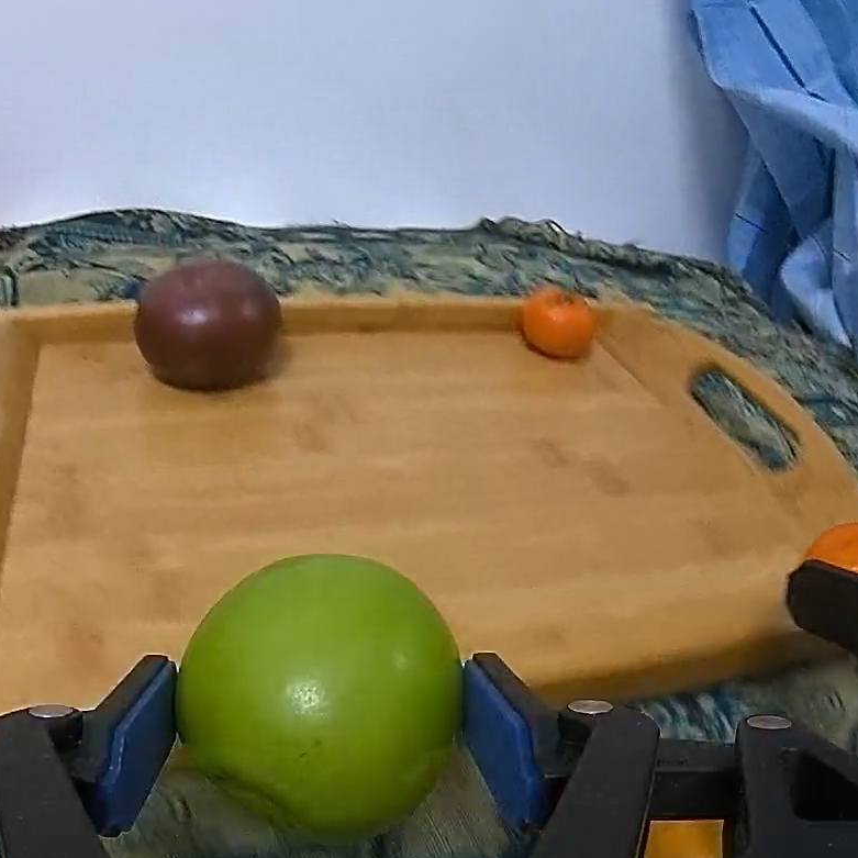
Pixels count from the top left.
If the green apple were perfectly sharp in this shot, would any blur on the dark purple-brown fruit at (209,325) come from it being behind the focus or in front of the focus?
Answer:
behind the focus
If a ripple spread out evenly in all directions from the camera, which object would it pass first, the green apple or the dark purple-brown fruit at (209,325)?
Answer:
the green apple
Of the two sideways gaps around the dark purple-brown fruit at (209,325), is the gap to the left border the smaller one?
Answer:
yes
